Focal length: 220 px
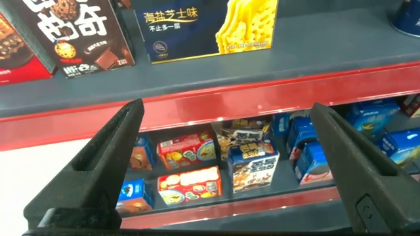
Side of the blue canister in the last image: right.
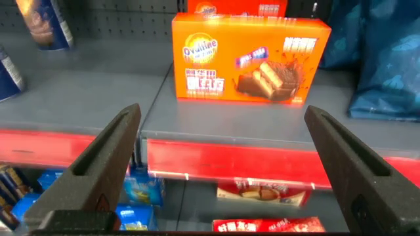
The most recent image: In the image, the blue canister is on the left.
